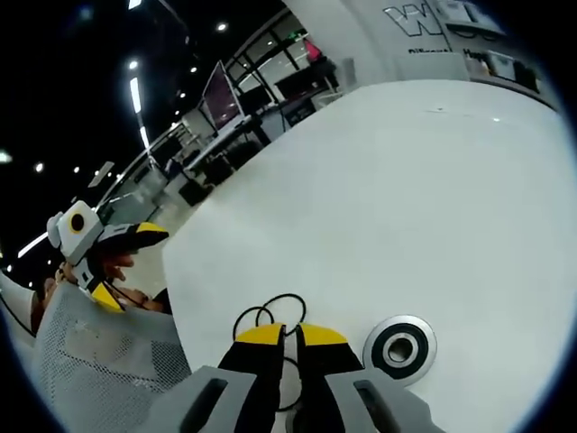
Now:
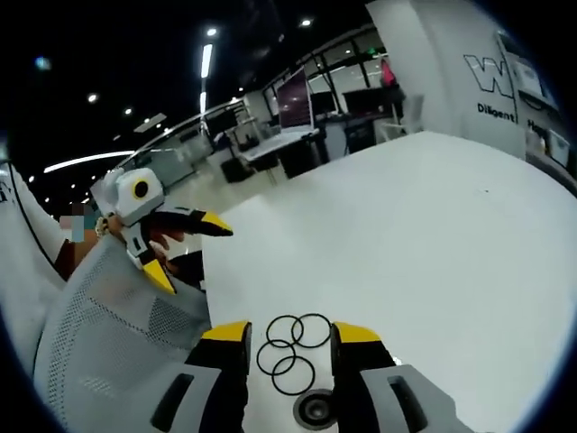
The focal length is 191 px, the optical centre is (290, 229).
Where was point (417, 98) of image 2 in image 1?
[347, 62]
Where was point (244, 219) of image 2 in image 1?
[198, 226]
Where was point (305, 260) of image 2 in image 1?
[260, 239]
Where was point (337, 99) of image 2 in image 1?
[271, 91]
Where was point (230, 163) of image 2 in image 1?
[187, 187]
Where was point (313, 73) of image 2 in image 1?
[241, 75]
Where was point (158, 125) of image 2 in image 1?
[109, 174]
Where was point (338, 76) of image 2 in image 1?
[267, 69]
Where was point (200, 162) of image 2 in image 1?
[160, 196]
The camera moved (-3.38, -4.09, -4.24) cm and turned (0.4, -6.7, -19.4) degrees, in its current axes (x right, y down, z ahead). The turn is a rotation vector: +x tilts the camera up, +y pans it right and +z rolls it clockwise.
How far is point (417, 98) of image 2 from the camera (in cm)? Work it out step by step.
Same point in image 1: (347, 62)
Lens distortion: too large to triangulate
Depth by eye ≈ 122.0 cm
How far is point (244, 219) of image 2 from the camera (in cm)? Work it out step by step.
Same point in image 1: (198, 226)
Lens distortion: too large to triangulate
Depth by eye ≈ 44.9 cm
